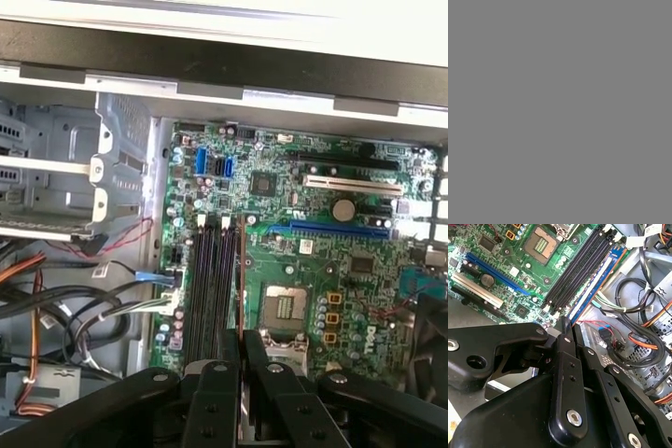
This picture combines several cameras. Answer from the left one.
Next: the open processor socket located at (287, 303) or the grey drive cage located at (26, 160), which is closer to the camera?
The grey drive cage
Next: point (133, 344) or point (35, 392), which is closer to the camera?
Point (35, 392)
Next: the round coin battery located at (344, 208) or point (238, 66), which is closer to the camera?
Point (238, 66)
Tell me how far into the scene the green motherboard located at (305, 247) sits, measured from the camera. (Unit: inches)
13.4 in
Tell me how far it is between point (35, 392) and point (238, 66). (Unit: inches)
11.5 in
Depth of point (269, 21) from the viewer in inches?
13.8 in
